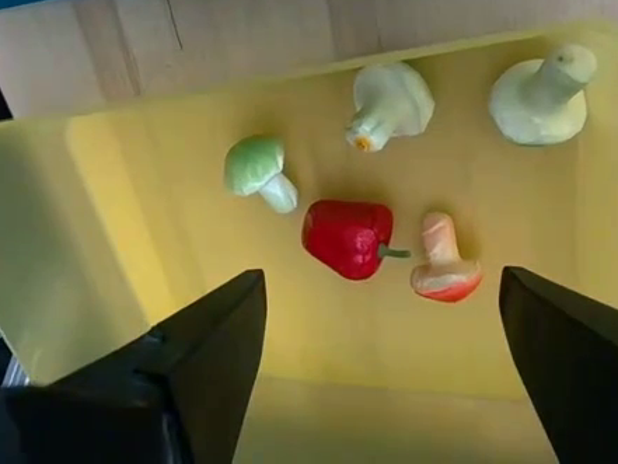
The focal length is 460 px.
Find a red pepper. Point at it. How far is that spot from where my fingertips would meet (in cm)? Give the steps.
Where the fingertips would meet: pixel (385, 288), depth ~ 10.9 cm
Red pepper: pixel (348, 237), depth ~ 18.0 cm
Ahead = object depth - fingertip depth = 18.0 - 10.9 = 7.1 cm
Right of the fingertips ~ -0.8 cm
Down from the fingertips ~ -0.8 cm
Straight-line distance = sqrt(ahead**2 + right**2 + down**2) = sqrt(7.1**2 + (-0.8)**2 + (-0.8)**2) = 7.2 cm
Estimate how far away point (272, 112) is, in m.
0.192
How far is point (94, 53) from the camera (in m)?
0.208
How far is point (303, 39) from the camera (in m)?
0.175
